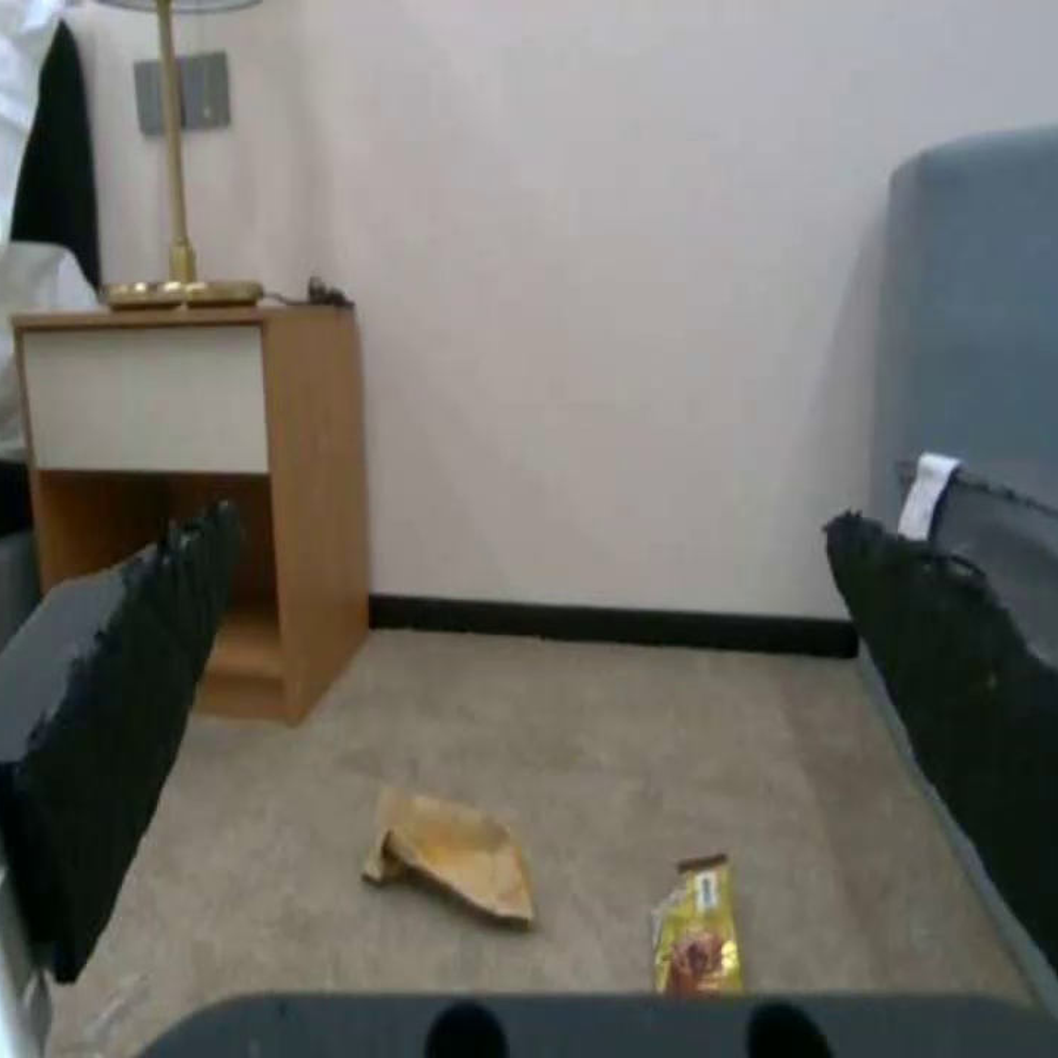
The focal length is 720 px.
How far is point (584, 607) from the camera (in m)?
1.24
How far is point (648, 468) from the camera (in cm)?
118.3
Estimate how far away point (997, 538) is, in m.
0.62
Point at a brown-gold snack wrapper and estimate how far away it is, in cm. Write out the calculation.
Location: (692, 923)
Opposite edges: (652, 928), (733, 923)
Apparent size = sqrt((733 - 652)^2 + (928 - 923)^2) = 81 px
Real size: about 7.3 cm
Depth = focal length * real size / apparent size = 720 * 7.3 / 81 = 64.9 cm
